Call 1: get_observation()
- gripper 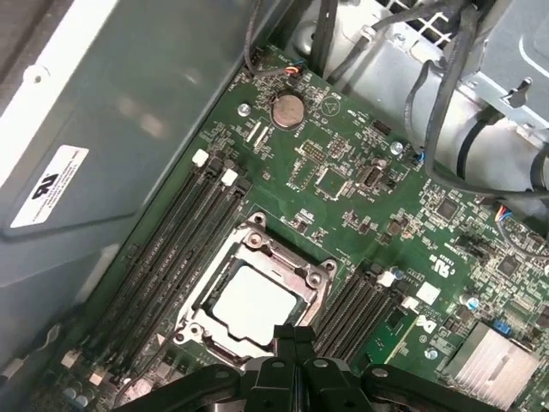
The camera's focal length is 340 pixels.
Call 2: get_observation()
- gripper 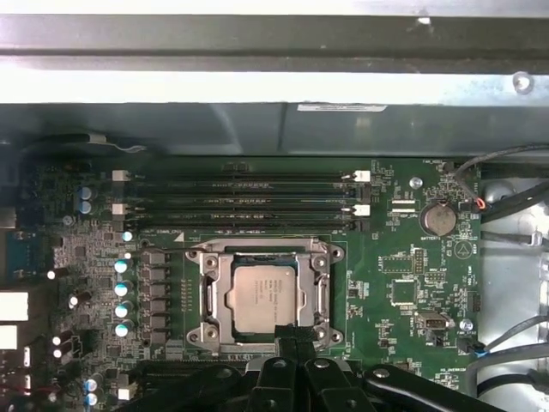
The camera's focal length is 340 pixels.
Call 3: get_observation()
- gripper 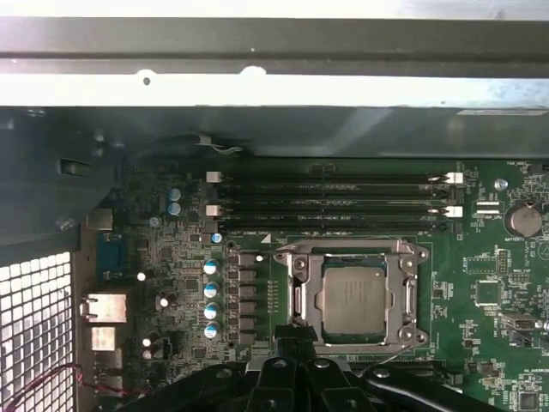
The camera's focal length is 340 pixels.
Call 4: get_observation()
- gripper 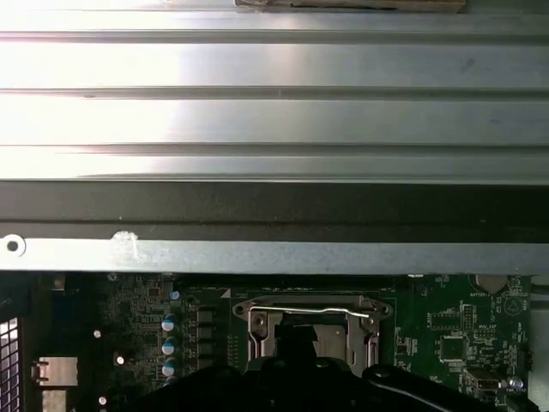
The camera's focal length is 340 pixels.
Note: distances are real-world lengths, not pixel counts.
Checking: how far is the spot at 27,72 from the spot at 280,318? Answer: 24.7 centimeters
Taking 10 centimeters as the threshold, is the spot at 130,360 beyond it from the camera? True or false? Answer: true
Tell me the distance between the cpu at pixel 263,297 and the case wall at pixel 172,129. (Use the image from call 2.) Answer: 11.7 centimeters
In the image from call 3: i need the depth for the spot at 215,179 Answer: 20.8 centimeters
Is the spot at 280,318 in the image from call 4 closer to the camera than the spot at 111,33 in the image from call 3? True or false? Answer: false
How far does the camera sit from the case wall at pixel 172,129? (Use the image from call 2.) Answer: 17.4 centimeters
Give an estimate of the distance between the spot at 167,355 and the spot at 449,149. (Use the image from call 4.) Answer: 24.6 centimeters
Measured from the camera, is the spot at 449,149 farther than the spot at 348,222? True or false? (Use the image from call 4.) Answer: true
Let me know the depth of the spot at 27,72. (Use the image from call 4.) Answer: 24.0 centimeters
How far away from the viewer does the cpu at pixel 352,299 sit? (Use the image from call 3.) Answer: 22.0 centimeters
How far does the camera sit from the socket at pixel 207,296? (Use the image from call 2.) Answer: 22.4 centimeters
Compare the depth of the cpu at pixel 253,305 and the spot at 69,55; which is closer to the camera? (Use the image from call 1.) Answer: the spot at 69,55
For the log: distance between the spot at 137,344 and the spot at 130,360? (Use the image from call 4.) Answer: 1.1 centimeters
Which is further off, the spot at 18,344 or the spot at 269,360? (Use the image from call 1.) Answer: the spot at 18,344
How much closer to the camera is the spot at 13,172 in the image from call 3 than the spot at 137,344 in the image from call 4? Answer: 11.5 centimeters
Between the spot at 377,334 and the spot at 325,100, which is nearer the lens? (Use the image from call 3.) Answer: the spot at 325,100
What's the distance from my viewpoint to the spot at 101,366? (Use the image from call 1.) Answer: 21.4 centimeters
